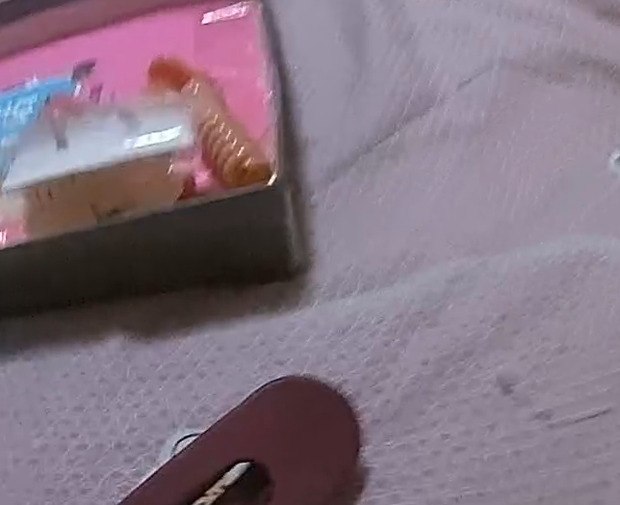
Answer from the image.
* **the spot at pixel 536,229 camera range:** 18.4cm
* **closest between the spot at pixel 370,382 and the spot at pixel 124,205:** the spot at pixel 370,382
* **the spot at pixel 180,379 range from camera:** 16.7cm
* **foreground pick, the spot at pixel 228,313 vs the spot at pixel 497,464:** the spot at pixel 497,464
